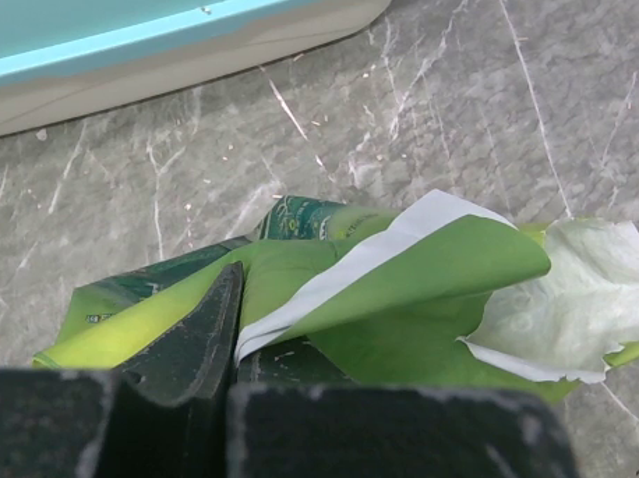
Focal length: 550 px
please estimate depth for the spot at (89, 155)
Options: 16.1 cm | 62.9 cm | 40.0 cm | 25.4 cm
40.0 cm
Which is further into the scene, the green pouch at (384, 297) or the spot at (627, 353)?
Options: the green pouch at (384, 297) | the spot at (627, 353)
the spot at (627, 353)
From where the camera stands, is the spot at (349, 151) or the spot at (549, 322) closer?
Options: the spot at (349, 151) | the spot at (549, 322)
the spot at (549, 322)
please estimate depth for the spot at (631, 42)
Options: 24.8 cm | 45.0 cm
45.0 cm
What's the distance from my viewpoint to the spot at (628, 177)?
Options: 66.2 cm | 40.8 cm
40.8 cm
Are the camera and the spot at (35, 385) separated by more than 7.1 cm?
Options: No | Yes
No
